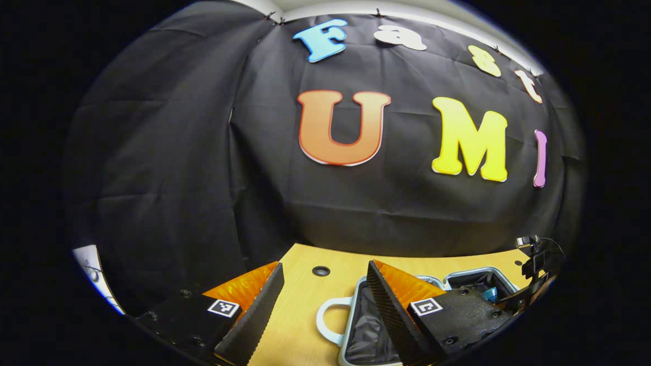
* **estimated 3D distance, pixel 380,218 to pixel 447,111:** 17.7 inches
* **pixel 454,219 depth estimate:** 17.3 inches
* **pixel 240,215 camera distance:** 22.0 inches
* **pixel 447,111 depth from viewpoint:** 16.4 inches
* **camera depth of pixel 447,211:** 17.5 inches
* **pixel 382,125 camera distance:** 18.7 inches
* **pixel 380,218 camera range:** 19.6 inches
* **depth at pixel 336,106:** 19.7 inches
